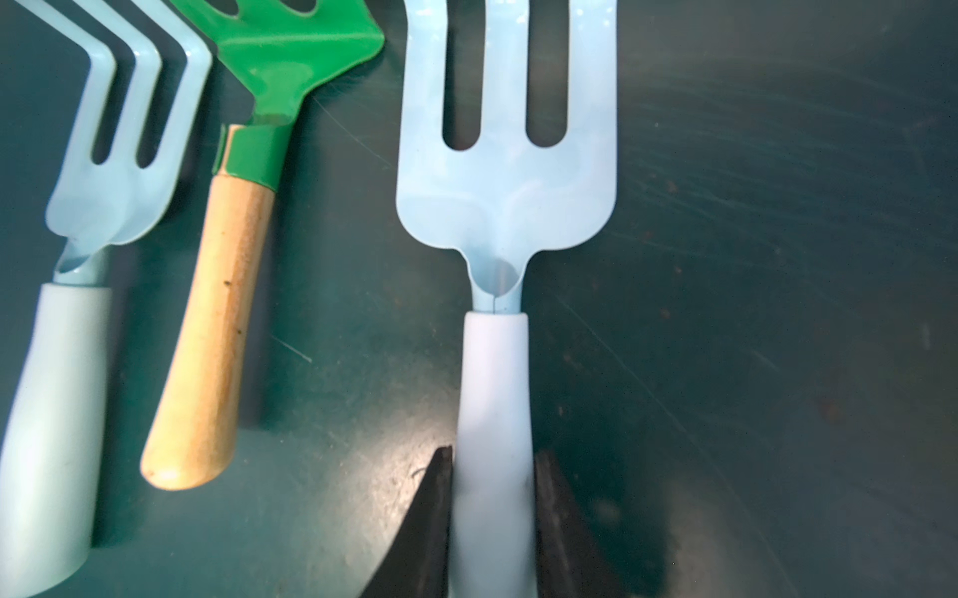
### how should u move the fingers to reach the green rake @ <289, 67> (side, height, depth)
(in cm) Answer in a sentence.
The gripper-frame move from the fingertips to the green rake @ <289, 67> is 7.1 cm to the left, 10.1 cm up and 8.3 cm forward.

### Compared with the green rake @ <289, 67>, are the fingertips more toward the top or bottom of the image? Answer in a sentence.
The fingertips are closer to the bottom edge than the green rake @ <289, 67>.

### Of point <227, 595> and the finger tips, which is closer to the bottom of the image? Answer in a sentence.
Point <227, 595> is nearer the bottom of the image than the finger tips.

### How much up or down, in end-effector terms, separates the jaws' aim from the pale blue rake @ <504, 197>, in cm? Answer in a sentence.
Viewed through the wrist-mounted camera, the pale blue rake @ <504, 197> is displaced vertically from the gripper's boresight by 6.5 cm up.

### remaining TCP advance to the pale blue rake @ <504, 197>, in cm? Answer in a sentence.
To be level with the pale blue rake @ <504, 197>, the gripper must still advance 4.4 cm.

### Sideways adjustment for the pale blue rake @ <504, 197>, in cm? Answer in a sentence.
The lateral offset of the pale blue rake @ <504, 197> from the gripper fingertips is 0.8 cm to the right.

